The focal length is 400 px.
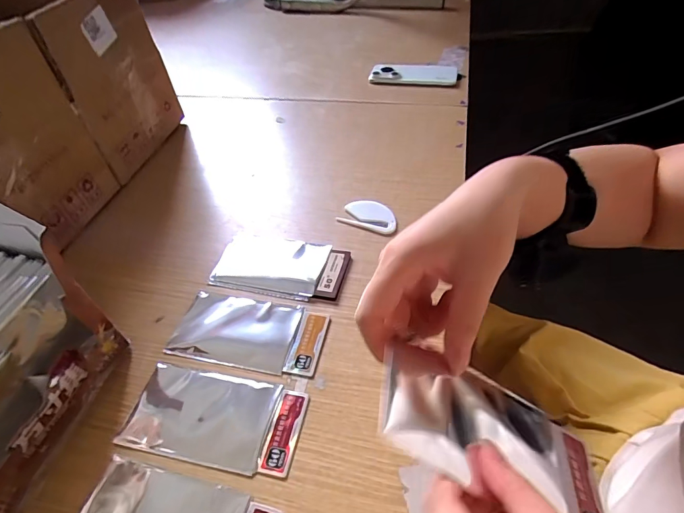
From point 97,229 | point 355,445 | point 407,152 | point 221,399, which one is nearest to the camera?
point 355,445

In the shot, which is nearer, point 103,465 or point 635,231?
point 103,465

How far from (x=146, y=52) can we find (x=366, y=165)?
1.181 ft

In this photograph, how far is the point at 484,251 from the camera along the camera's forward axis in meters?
0.228

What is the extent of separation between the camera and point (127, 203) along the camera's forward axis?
1.796ft

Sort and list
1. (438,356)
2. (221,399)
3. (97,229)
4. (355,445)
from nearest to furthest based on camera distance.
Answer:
(438,356)
(355,445)
(221,399)
(97,229)

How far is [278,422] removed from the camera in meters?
0.324

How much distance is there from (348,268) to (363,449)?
0.606 ft

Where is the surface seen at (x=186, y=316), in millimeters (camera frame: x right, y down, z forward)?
(-159, 61, 406)

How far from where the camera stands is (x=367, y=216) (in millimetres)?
483

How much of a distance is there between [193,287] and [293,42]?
731 millimetres

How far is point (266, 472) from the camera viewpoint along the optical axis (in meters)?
0.300

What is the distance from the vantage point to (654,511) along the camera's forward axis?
29.3cm

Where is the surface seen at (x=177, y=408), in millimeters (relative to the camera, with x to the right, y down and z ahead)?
(-141, 130, 341)

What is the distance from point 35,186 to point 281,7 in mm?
937

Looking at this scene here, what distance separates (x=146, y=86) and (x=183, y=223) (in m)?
0.233

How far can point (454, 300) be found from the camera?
0.746ft

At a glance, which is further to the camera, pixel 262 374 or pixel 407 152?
pixel 407 152

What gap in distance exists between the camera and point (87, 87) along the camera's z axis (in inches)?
19.25

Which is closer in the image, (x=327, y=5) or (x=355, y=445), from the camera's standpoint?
(x=355, y=445)

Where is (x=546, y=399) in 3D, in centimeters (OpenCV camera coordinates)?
(25.0, 17.5, 48.8)

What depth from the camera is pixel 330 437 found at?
31.5cm

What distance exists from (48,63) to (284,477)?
48.7cm
